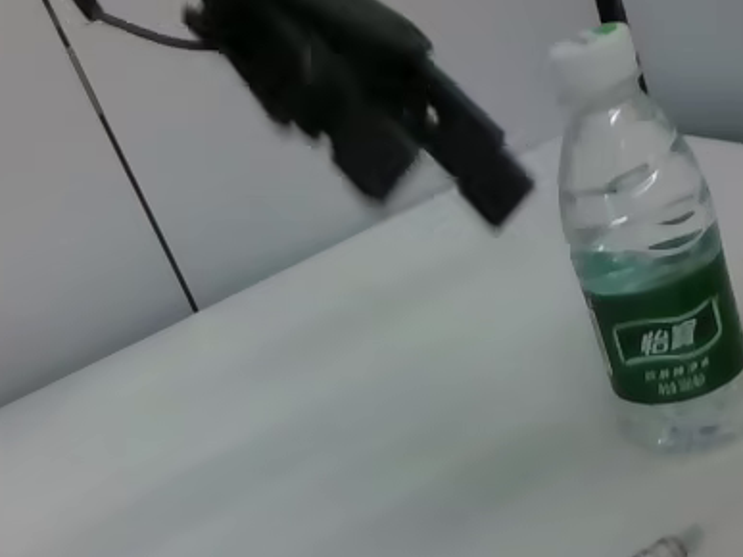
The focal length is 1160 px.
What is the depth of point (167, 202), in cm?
89.1
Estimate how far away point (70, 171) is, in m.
0.858
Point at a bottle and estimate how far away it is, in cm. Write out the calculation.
Pixel: (638, 219)
Endpoints: (592, 32), (696, 447)
Size in the image = sqrt((696 - 592)**2 + (447 - 32)**2) = 428 px
Real size ~ 17.7 cm
Distance from the camera = focal length * real size / size in the image = 1160 * 17.7 / 428 = 48.0 cm
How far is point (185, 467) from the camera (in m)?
0.670
